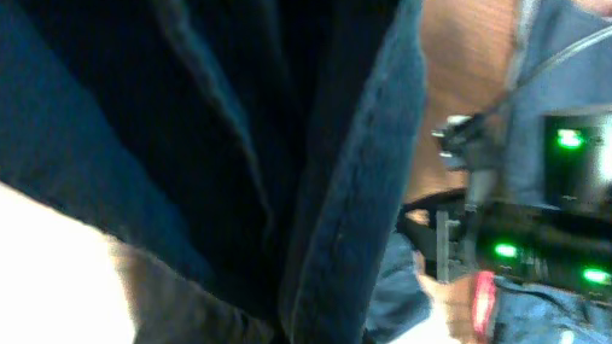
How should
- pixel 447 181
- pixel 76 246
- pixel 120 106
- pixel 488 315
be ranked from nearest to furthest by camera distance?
pixel 120 106
pixel 76 246
pixel 447 181
pixel 488 315

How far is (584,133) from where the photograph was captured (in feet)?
0.70

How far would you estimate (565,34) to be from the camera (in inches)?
20.47

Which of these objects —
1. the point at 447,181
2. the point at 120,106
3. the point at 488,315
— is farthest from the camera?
the point at 488,315

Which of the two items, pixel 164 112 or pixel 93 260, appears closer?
pixel 164 112

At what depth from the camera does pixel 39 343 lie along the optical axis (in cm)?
25.1

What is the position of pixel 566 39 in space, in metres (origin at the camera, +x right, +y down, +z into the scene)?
(0.354, -0.180, 0.522)

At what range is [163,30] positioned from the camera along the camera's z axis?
238mm

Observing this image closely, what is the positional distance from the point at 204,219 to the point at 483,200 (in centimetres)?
21.6

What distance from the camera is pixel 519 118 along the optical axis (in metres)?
0.49

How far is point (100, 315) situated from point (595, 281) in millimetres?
316

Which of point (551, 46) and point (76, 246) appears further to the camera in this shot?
point (551, 46)

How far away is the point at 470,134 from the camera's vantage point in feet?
1.02

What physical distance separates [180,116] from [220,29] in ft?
0.20

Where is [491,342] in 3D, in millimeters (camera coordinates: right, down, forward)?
(244, 223, 491)

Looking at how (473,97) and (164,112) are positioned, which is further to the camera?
(473,97)

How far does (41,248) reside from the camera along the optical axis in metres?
0.25

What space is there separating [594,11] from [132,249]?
2.386 feet

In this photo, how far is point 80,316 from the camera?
0.859ft

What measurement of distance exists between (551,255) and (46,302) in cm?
32.4

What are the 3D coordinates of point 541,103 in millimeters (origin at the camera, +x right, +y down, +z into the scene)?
(315, -92, 513)

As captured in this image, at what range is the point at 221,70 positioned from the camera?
248mm

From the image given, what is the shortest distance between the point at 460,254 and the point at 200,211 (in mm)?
200
